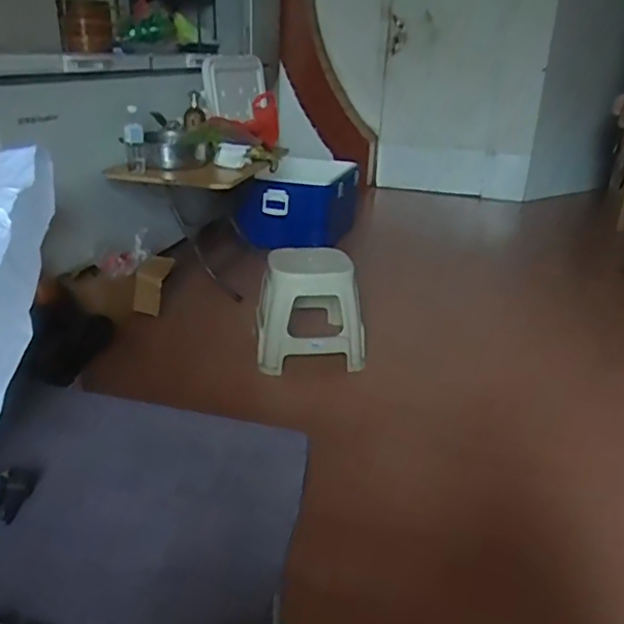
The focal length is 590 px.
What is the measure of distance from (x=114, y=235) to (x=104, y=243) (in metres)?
0.05

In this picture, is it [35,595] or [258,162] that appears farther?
[258,162]

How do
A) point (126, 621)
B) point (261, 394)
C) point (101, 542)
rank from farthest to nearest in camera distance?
1. point (261, 394)
2. point (101, 542)
3. point (126, 621)

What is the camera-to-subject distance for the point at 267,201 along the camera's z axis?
2.48 metres

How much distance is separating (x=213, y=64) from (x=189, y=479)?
2277 millimetres

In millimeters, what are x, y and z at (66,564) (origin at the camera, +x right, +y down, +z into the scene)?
(-171, 176, 410)

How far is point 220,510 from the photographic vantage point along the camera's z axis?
18.13 inches

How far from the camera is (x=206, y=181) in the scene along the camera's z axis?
6.335 feet

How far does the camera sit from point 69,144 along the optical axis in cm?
174.5

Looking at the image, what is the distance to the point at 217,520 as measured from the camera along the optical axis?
45.3cm

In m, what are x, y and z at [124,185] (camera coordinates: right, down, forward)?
(-0.613, -0.414, 1.924)

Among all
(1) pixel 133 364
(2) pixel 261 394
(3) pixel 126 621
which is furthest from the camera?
(2) pixel 261 394

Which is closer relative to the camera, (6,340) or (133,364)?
(6,340)

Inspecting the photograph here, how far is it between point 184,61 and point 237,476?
2.10 meters

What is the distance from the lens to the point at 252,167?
202.0cm

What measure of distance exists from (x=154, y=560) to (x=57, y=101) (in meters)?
1.59

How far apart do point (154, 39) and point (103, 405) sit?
7.541 ft

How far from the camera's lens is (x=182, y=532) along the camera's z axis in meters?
0.44

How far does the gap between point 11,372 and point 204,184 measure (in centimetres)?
148.8

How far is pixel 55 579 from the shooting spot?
1.308 feet

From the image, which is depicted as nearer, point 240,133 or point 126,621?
point 126,621

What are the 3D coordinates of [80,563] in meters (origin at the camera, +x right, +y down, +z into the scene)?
(-0.162, 0.176, 0.412)

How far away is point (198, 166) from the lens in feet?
6.72
